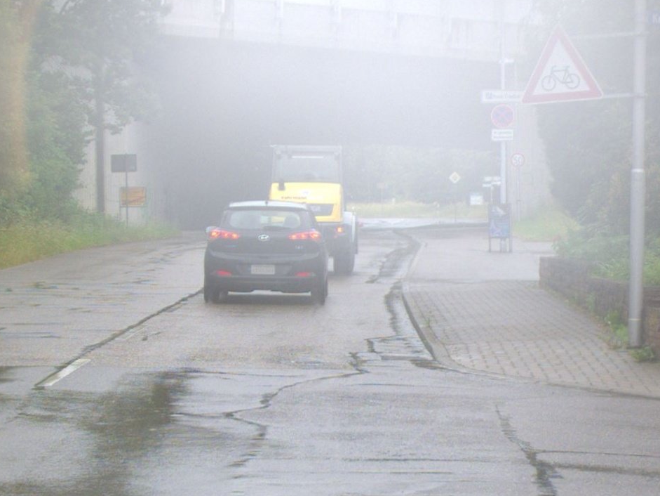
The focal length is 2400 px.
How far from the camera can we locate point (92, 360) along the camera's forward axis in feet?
68.7

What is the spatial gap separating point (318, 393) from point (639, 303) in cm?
777

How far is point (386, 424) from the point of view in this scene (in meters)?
15.9

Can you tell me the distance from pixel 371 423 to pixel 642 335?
26.0 ft

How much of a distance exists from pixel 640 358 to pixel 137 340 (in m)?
5.05

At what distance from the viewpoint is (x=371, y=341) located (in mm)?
25414

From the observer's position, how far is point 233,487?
1232 centimetres

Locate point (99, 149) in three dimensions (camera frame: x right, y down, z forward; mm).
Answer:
(-7038, -2976, 73216)

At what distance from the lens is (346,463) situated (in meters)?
13.6

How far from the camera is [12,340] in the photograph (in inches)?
937

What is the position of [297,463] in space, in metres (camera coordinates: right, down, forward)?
(-0.18, 1.19, 13.41)

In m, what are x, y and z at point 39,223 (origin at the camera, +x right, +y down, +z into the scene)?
(-6.68, -0.55, 55.09)

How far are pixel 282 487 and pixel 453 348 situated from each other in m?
11.1

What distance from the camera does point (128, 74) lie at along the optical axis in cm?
7763

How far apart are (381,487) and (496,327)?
13.8m

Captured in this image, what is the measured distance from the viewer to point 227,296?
109 ft

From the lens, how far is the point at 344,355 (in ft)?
75.0

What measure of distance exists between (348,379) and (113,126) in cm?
5515
